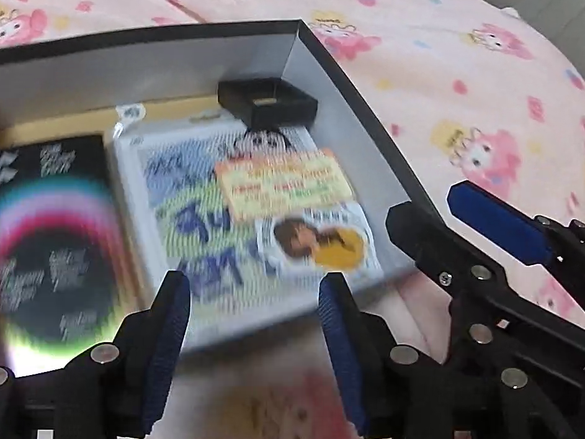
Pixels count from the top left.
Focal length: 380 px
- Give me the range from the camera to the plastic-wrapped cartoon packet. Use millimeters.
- about 274 millimeters
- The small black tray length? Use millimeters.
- about 89 millimeters
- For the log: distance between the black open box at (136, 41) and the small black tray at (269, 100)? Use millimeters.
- about 123 millimeters
